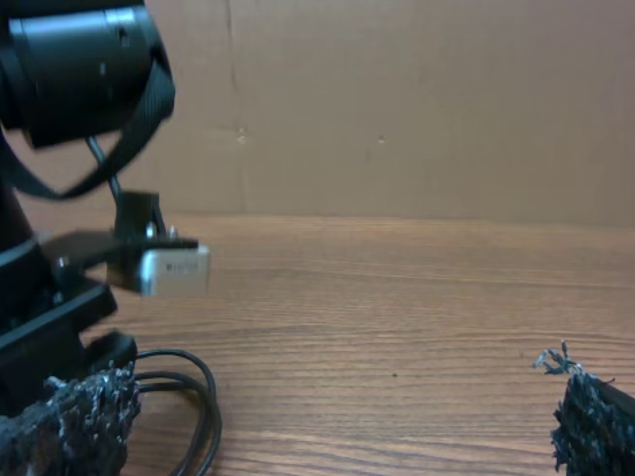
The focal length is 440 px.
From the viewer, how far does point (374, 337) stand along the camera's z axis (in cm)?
39.0

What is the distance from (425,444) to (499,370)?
100 millimetres

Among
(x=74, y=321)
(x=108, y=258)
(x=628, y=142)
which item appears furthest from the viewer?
(x=628, y=142)

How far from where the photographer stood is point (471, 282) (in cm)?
46.7

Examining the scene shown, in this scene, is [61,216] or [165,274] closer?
[165,274]

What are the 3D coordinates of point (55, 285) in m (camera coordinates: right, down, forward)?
(-0.110, 0.020, 0.194)

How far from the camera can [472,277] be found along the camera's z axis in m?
0.47

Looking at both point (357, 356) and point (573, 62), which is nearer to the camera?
point (357, 356)

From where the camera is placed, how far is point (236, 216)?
648 mm

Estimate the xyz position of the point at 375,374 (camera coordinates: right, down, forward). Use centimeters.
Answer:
(4.7, 10.9, 35.0)

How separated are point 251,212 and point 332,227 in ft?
0.43

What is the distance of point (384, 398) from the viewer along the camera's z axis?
326 mm

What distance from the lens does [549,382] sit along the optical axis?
0.33 meters

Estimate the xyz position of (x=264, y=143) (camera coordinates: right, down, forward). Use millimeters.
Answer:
(-71, -130, 609)

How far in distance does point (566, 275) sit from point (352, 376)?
11.41 inches

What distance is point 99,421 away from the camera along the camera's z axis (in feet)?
0.28

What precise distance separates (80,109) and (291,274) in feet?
1.11

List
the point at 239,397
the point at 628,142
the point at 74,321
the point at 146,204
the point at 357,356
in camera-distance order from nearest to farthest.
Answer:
the point at 74,321 < the point at 146,204 < the point at 239,397 < the point at 357,356 < the point at 628,142

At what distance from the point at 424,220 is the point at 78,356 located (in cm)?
50.5

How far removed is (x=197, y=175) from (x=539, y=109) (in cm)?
47.6

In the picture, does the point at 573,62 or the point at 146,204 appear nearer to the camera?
the point at 146,204

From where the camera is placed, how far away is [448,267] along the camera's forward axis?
1.626 ft

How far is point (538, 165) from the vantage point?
22.51 inches
